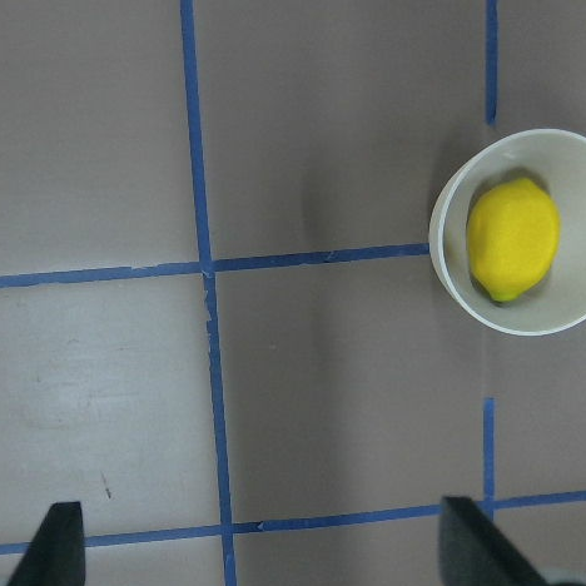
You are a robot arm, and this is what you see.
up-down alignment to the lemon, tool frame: Up by 7.5cm
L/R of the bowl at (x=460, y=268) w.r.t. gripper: Right
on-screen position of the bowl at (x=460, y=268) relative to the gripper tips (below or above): Above
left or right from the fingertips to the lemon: Right
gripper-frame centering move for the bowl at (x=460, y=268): Right by 19.9cm and up by 5.1cm
